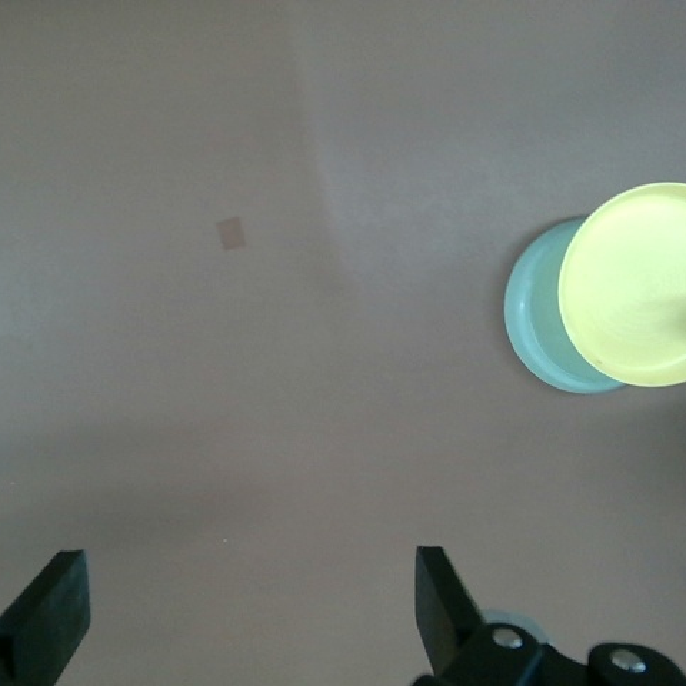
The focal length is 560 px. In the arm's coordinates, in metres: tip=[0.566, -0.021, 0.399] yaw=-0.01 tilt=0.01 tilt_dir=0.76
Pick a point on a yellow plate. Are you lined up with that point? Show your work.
Yellow plate: pixel (650, 270)
Spot straight below the gripper: (276, 378)
Offset right in the picture ≈ 0.316 m
Offset up in the picture ≈ 0.099 m
Picture right, in the arm's axes = (cos(yaw), sin(yaw)) = (cos(-0.01), sin(-0.01)) = (1.000, -0.010)
Picture up, in the arm's axes = (-sin(yaw), cos(yaw)) = (0.010, 1.000)
Move = offset right × picture right + offset up × picture up = 0.316 × (1.000, -0.010) + 0.099 × (0.010, 1.000) = (0.317, 0.096) m
New position = tip + move = (0.566, -0.021) + (0.317, 0.096) = (0.883, 0.075) m
Length of the move = √(0.317² + 0.096²) = 0.331 m
Lined up (within 0.02 m)? 0.331 ≥ 0.02, so no
